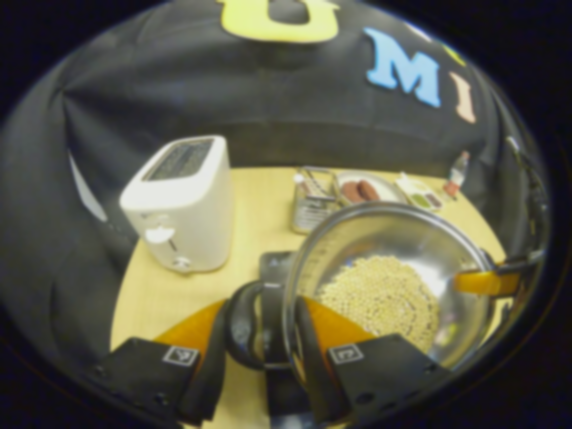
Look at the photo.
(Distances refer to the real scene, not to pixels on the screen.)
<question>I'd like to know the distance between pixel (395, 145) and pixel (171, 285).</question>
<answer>That's roughly 80.0cm.</answer>
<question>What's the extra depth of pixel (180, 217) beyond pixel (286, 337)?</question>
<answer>Around 10.2cm, I think.</answer>
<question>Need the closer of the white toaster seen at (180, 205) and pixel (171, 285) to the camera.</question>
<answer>The white toaster seen at (180, 205).</answer>
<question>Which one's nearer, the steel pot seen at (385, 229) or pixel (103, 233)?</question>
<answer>The steel pot seen at (385, 229), it seems.</answer>
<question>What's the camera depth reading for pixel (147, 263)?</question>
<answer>Maybe 29.2cm.</answer>
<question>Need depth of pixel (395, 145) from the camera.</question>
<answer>Maybe 57.1cm.</answer>
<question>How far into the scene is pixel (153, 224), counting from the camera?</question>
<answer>Roughly 20.0cm from the viewpoint.</answer>
